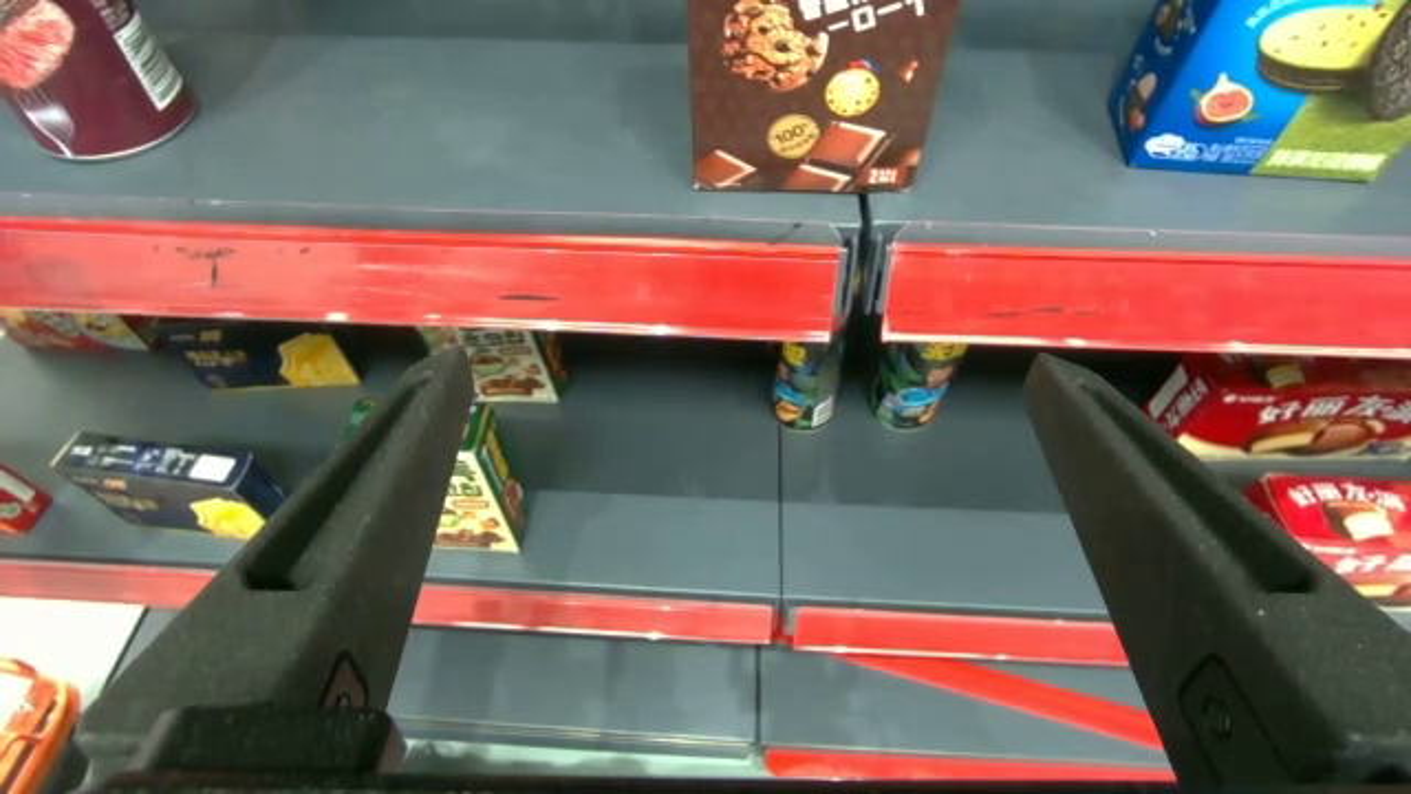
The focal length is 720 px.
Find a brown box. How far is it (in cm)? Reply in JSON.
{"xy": [816, 69], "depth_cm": 27.1}
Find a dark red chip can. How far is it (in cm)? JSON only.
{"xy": [95, 89], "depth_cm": 29.7}
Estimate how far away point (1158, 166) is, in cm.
30.7
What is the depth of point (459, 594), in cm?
57.7
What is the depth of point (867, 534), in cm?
58.5
